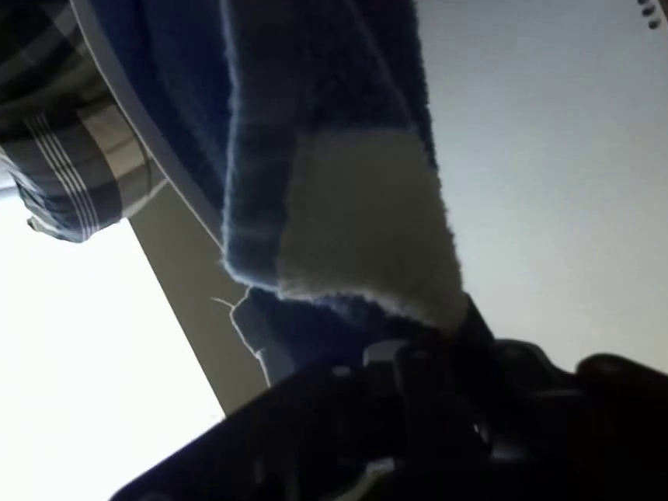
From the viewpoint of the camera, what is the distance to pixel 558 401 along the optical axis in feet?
0.33

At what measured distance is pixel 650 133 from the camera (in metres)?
1.22

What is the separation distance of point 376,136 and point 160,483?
0.09m

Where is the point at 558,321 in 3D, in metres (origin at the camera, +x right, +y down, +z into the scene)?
(0.606, 0.193, 1.535)

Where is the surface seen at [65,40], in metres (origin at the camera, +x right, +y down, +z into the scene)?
(-0.489, -0.383, 1.045)

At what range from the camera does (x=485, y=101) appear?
4.539 ft

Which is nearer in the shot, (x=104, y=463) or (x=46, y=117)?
(x=46, y=117)

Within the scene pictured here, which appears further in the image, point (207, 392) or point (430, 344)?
point (207, 392)

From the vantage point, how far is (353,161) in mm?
138

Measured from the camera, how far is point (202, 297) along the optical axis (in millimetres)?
1934

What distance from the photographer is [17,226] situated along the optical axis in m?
1.62

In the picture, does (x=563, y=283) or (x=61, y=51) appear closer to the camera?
(x=61, y=51)

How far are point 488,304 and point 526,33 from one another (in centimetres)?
74.2

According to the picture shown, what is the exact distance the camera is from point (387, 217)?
0.14m

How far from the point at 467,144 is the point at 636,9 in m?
0.46

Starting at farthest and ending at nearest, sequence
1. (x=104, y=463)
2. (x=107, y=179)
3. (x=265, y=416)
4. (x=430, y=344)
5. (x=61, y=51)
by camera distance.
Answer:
(x=104, y=463) → (x=107, y=179) → (x=61, y=51) → (x=430, y=344) → (x=265, y=416)

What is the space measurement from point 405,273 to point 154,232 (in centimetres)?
183.1

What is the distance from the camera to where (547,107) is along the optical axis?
1.31 meters

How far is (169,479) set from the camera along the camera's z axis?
0.09m

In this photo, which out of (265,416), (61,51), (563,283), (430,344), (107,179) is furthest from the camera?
(563,283)

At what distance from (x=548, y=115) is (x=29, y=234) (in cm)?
142.9

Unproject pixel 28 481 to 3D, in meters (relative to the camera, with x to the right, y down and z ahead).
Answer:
(-0.858, 0.651, 1.596)

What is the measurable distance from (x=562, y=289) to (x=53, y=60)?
1.28 meters
